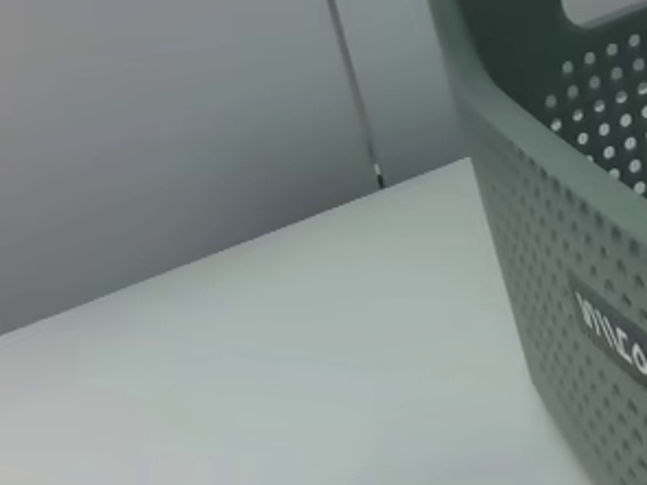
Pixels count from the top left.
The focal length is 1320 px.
how about the spot at (547, 151), is it farther than 240 mm from the camera
Return a boolean. Answer: True
Camera distance of the spot at (269, 33)? Answer in mm. Answer: 818 mm or so.
When you look at this picture and think about how far things are from the camera, which would you say is nearer, the spot at (75, 134) or the spot at (634, 306)? Answer: Pretty sure it's the spot at (634, 306).
Length of the straight line joining the spot at (29, 413) and the spot at (5, 350)? Answer in mm. Answer: approx 78 mm
How far off is the spot at (335, 442) from whoever took this picture? Answer in mm. Answer: Around 552 mm.
